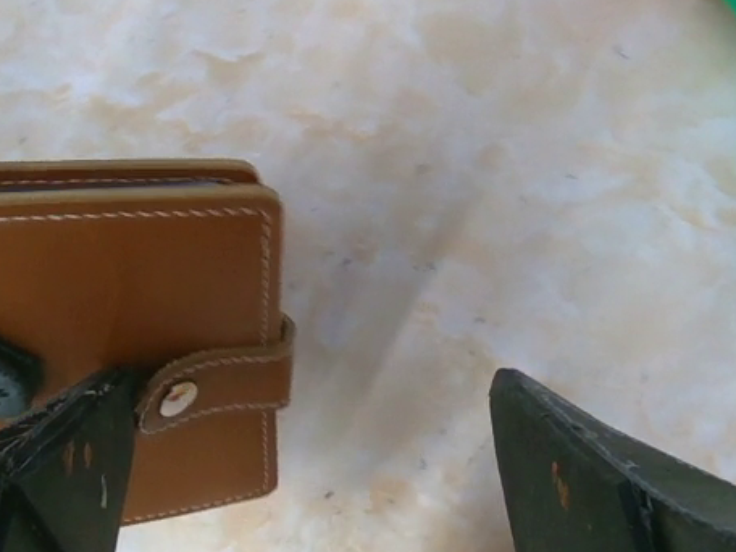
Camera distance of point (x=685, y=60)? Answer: 210 millimetres.
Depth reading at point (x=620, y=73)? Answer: 214 millimetres.
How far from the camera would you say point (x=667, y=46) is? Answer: 212 millimetres.
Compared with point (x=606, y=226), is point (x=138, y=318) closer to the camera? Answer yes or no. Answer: Yes.
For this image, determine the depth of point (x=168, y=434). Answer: 151 millimetres.
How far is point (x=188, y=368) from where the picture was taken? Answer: 139 millimetres.
